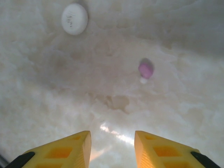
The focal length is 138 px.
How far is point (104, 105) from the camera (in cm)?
23.1
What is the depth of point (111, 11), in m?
0.211
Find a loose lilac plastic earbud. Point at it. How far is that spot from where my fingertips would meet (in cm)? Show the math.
Where the fingertips would meet: pixel (112, 137), depth ≈ 9.3 cm
Loose lilac plastic earbud: pixel (145, 69), depth ≈ 18.2 cm
Forward = object depth - fingertip depth = 18.2 - 9.3 = 8.9 cm
Right of the fingertips ≈ 4.4 cm
Down from the fingertips ≈ -5.6 cm
Straight-line distance = sqrt(forward^2 + right^2 + down^2) = sqrt(8.9^2 + 4.4^2 + (-5.6)^2) = 11.4 cm
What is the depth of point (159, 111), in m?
0.192
